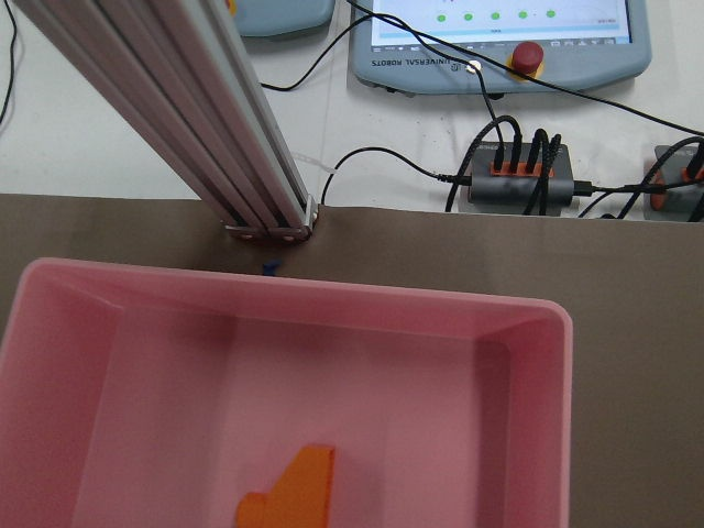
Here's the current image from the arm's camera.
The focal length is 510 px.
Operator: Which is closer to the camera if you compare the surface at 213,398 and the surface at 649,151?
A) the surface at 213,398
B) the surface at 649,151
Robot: A
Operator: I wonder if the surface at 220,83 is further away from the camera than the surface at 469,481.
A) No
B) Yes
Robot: A
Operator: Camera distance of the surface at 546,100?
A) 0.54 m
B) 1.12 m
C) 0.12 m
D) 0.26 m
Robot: A
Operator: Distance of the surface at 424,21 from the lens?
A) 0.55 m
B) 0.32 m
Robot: A
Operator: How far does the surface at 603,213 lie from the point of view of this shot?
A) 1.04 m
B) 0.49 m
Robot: B
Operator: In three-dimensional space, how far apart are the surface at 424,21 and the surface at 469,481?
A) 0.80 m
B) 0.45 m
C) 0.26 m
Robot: B
